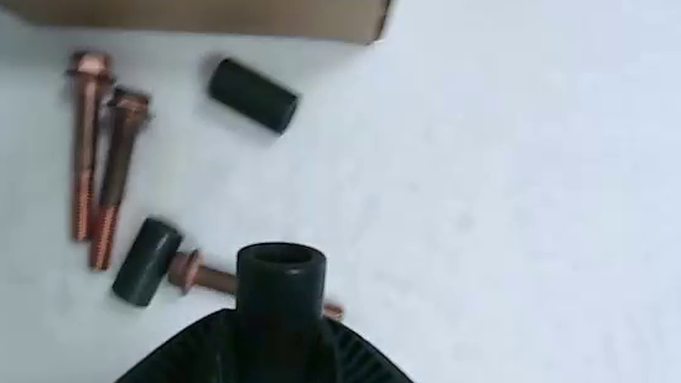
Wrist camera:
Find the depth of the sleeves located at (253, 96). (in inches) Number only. 8.5
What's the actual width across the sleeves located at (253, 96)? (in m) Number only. 0.018
